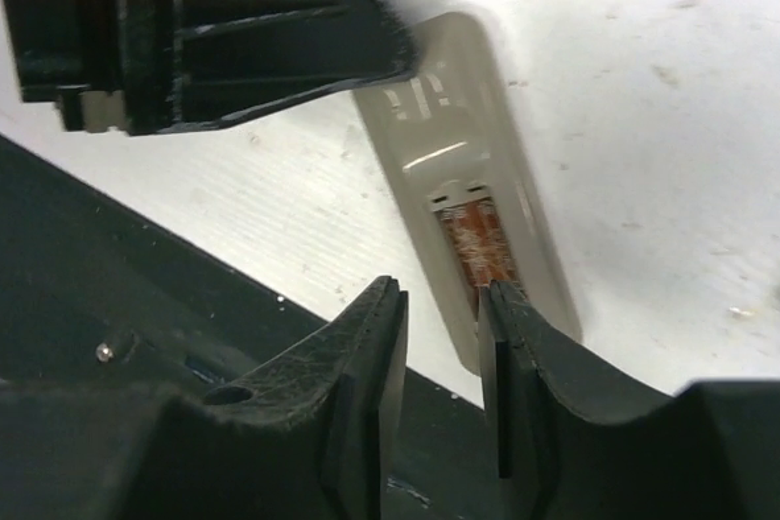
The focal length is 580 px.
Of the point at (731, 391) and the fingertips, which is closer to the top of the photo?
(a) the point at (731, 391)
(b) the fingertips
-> b
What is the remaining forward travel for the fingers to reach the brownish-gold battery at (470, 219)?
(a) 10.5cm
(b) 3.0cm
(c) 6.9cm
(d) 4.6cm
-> d
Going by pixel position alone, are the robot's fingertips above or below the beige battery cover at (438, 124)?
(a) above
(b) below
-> b
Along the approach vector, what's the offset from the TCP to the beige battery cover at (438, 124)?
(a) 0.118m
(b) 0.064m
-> b
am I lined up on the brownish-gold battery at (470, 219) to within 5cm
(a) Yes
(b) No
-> a
